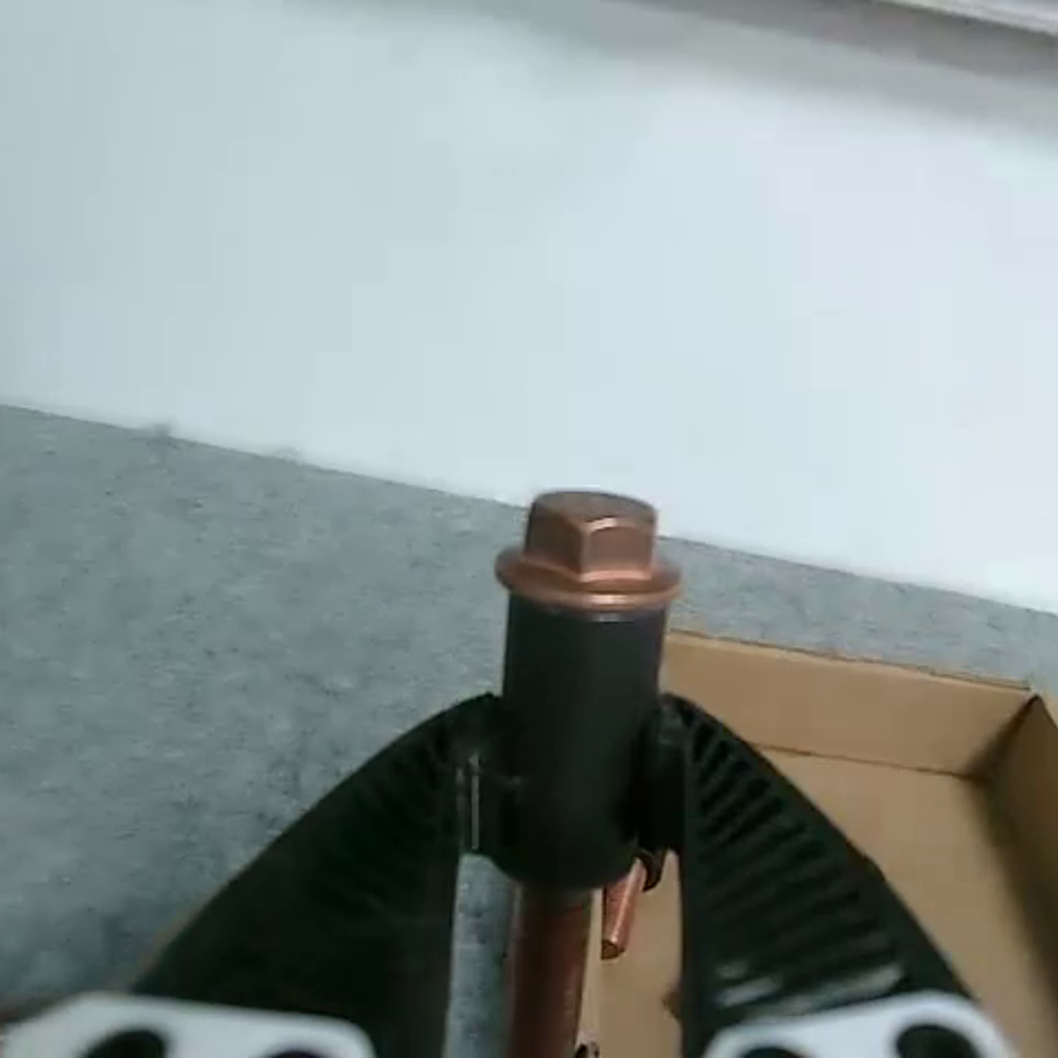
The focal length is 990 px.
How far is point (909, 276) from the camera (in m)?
0.417
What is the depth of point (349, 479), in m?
0.471
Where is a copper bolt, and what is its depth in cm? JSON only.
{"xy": [587, 556], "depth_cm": 11.2}
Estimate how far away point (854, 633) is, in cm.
42.7
